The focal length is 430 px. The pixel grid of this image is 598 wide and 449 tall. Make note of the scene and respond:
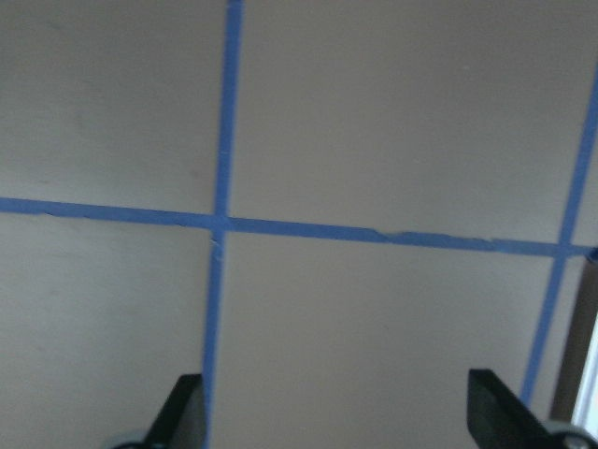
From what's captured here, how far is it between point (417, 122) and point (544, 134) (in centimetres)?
8.9

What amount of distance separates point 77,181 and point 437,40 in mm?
256

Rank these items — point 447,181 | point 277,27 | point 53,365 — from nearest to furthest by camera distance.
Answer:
point 277,27 < point 447,181 < point 53,365

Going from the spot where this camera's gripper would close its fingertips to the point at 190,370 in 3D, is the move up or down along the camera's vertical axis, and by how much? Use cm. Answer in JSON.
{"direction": "down", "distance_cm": 5.3}

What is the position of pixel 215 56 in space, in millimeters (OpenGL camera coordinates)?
(-55, 107, -278)

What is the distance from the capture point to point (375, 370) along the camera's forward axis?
1.087ft

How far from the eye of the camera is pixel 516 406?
118 millimetres

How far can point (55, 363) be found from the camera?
32.3cm

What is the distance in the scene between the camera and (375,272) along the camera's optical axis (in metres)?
0.314

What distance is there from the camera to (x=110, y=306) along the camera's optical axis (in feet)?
1.030

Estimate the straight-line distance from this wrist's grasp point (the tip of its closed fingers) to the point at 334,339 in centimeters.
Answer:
16.7

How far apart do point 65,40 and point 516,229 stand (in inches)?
12.89

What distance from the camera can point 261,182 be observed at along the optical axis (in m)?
0.297

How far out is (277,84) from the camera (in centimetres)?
28.3

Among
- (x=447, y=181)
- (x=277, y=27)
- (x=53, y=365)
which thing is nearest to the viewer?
(x=277, y=27)

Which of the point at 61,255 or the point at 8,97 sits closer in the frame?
the point at 8,97

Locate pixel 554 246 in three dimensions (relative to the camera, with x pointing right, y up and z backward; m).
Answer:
(0.184, -0.016, -0.314)

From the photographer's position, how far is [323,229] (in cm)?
30.5

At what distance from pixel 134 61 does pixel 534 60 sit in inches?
10.26

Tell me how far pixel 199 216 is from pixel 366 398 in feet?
0.620

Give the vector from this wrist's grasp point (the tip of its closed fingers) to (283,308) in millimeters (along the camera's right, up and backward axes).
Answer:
(-24, -4, -158)

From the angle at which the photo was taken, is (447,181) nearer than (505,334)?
Yes

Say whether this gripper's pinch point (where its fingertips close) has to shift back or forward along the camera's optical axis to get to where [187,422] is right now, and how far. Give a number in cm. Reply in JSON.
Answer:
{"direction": "back", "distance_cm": 3.6}

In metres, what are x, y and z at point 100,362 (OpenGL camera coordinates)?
(-0.150, -0.103, -0.324)

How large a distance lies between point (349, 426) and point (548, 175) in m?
0.238

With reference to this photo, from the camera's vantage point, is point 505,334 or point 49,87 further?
point 505,334

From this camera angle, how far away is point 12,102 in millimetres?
281
